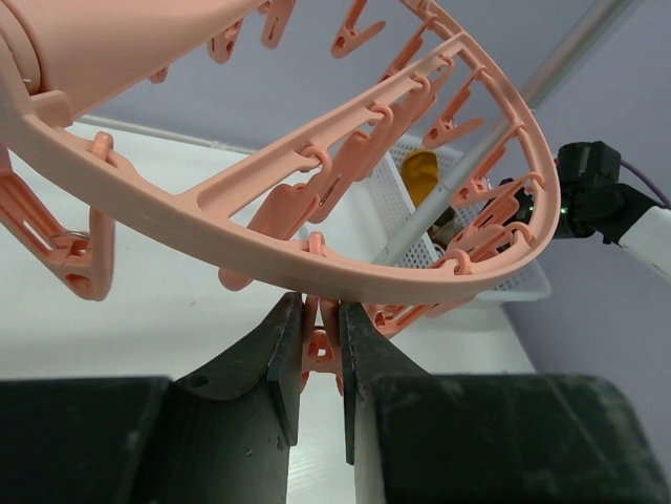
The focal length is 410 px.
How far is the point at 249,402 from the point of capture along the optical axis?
60mm

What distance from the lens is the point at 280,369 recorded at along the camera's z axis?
0.279 feet

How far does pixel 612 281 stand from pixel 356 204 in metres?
0.446

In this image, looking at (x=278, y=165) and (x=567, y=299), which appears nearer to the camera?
(x=278, y=165)

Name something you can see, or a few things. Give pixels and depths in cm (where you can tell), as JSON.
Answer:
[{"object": "round salmon-pink plastic hanger", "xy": [346, 247]}, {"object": "small salmon-pink clip", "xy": [317, 352], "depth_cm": 14.2}]

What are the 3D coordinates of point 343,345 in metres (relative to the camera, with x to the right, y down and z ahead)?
(0.001, 0.022, 0.104)

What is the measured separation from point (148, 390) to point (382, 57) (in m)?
0.687

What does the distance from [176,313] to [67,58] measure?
0.383m

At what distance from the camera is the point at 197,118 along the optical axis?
63.9 centimetres

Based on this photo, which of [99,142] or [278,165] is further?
[278,165]

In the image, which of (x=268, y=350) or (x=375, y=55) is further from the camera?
(x=375, y=55)

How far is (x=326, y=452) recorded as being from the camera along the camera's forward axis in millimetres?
450

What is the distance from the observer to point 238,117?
0.655 metres

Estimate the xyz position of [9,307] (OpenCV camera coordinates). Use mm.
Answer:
(-312, 47, 385)

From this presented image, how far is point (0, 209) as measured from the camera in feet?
0.430

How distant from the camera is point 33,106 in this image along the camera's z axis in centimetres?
10.6

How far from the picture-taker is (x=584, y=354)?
69.4 centimetres

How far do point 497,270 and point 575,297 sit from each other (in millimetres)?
658
